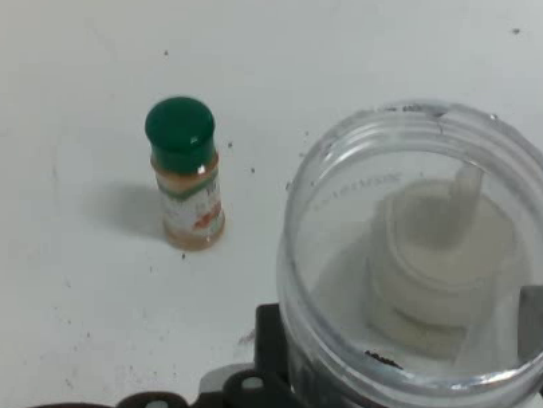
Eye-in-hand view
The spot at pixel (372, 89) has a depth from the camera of 57.6cm.
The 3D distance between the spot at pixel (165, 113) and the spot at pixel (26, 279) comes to 14.2cm.
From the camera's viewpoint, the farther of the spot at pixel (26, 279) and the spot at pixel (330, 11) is the spot at pixel (330, 11).
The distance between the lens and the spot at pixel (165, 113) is 42.7cm.
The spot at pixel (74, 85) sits 57.6cm from the camera.
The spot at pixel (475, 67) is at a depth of 58.8cm.
